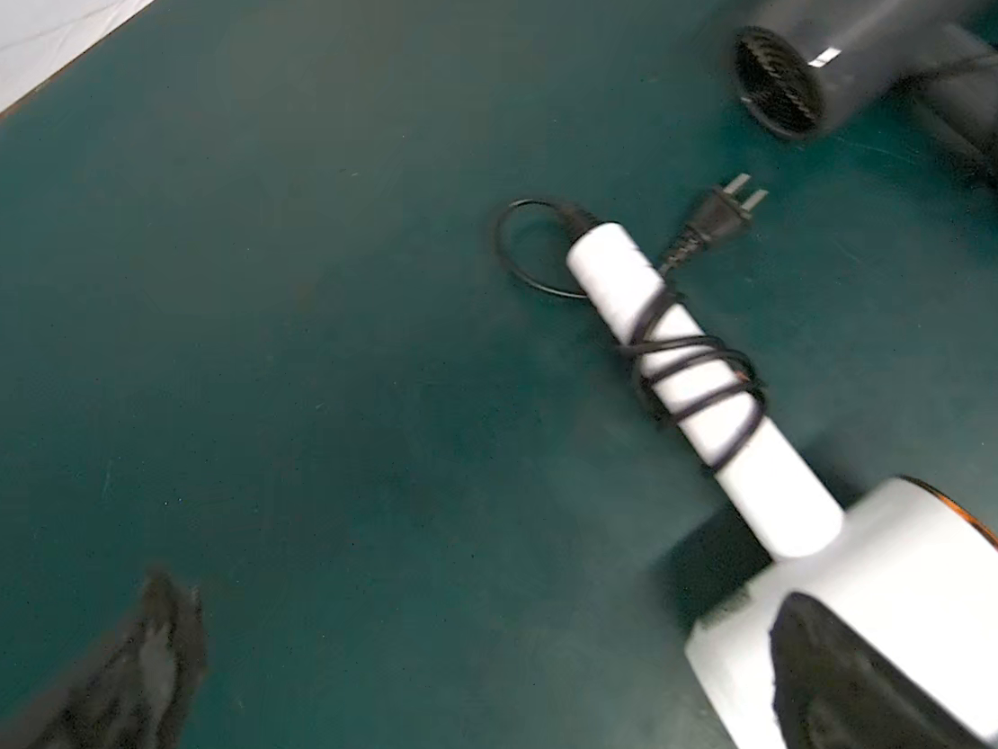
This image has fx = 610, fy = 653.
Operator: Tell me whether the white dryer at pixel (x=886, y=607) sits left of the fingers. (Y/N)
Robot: N
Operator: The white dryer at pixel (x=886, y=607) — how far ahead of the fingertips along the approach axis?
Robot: 0.085 meters
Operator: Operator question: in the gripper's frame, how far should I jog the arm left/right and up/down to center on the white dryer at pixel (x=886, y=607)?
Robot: right 0.149 meters, then down 0.110 meters
